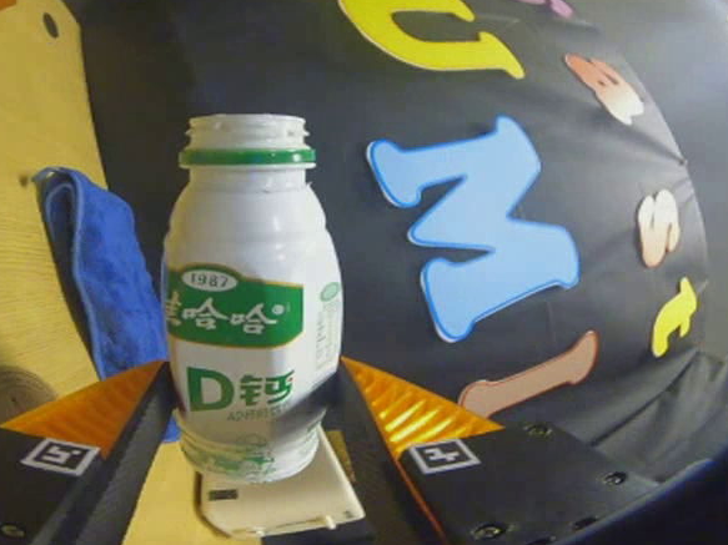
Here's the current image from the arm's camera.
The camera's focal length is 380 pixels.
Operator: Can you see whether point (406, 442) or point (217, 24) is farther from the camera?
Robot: point (217, 24)
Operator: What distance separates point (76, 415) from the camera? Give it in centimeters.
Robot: about 7.9cm
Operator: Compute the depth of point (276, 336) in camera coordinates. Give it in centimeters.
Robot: about 10.6cm
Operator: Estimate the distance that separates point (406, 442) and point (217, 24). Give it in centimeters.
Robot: about 60.7cm
